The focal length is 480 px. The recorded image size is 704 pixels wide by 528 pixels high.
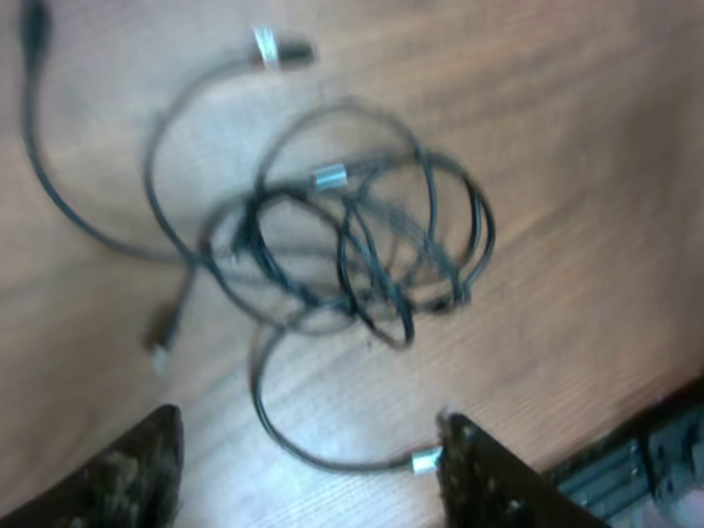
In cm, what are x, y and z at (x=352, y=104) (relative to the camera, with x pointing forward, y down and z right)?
(31.5, -10.5, 0.0)

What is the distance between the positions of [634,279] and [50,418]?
1.452 ft

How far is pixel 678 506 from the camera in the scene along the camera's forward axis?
0.437 meters

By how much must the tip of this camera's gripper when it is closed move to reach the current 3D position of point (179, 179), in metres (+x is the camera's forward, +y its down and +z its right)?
(0.189, -0.085, -0.098)

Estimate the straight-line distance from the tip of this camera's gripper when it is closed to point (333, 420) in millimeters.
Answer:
250

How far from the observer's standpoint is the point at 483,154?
13.78 inches

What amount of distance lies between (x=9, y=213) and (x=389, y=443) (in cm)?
28.9

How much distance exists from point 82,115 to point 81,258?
0.083 metres

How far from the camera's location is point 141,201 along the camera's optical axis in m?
0.278

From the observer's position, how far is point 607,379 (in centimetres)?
41.0

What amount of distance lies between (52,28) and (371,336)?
27.0 centimetres

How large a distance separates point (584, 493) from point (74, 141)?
447mm

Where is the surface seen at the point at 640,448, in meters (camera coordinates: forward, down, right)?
(0.402, 0.150, 0.234)

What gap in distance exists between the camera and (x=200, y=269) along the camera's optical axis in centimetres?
29.3

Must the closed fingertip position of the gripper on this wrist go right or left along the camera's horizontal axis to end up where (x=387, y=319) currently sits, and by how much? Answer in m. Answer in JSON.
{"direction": "right", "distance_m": 0.032}

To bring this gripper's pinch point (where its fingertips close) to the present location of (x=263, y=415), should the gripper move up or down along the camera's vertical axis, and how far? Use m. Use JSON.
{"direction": "down", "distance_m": 0.068}

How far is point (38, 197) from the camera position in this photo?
0.259 metres

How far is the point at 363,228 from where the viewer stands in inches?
12.80

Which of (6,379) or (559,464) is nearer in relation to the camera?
(6,379)

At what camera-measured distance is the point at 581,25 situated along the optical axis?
365 millimetres

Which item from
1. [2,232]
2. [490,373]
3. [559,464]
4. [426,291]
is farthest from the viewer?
[559,464]

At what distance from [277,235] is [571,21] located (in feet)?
0.887

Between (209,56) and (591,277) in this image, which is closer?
(209,56)

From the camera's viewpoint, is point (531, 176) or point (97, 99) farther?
point (531, 176)

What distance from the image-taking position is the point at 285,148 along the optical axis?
303mm

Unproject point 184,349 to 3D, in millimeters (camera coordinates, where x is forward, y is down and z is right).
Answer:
(295, 54, -107)

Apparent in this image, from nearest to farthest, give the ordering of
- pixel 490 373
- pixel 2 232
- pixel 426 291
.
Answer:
1. pixel 2 232
2. pixel 426 291
3. pixel 490 373
